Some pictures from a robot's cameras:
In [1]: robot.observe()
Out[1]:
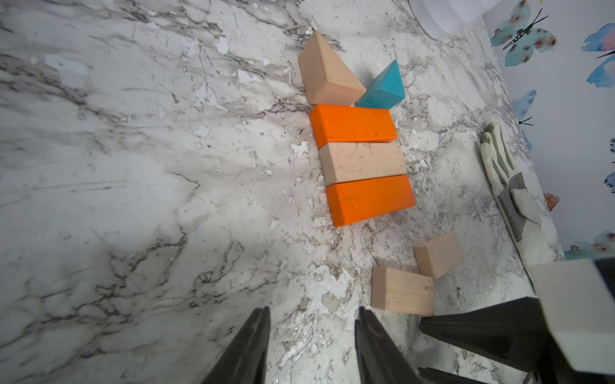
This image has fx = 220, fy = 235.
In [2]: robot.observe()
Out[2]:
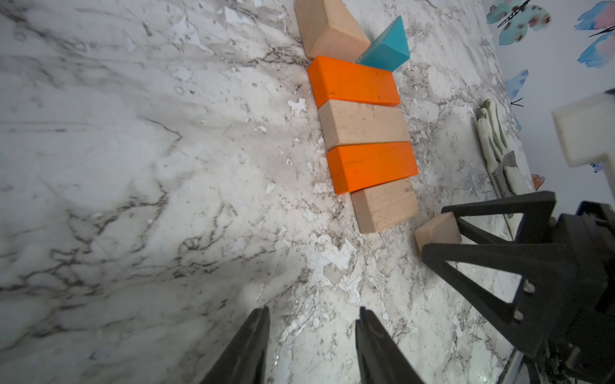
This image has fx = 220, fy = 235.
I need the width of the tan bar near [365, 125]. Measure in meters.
about 0.030 m
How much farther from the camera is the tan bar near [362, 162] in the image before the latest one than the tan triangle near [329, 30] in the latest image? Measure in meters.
0.038 m
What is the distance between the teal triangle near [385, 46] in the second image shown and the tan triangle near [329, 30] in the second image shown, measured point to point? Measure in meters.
about 0.059 m
